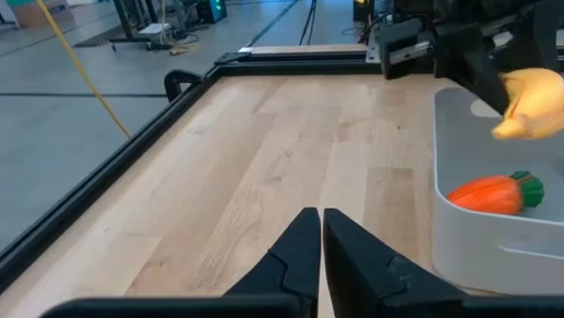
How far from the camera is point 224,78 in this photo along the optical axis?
2.242 feet

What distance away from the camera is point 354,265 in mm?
70

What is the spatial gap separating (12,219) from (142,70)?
1.91 meters

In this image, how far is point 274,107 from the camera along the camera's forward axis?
0.55 m

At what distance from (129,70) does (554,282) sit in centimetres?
358.9

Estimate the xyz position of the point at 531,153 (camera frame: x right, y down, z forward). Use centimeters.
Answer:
(26.0, -0.6, 35.9)

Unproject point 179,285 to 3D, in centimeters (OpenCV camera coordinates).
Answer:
(-8.5, 10.6, 29.4)

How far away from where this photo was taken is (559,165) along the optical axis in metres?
0.34

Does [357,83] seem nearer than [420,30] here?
No

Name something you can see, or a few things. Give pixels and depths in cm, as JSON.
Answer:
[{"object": "orange carrot", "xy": [490, 192], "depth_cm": 28.7}, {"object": "tupperware", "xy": [506, 255], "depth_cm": 22.4}]

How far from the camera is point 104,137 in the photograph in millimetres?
2280

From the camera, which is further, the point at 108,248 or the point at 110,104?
the point at 110,104

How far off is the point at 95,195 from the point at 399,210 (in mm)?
335

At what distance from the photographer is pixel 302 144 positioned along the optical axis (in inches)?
17.85

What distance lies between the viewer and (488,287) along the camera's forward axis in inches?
9.82

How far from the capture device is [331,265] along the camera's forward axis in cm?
8.9

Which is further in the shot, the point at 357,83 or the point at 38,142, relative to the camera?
the point at 38,142

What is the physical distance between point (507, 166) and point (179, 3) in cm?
406.9
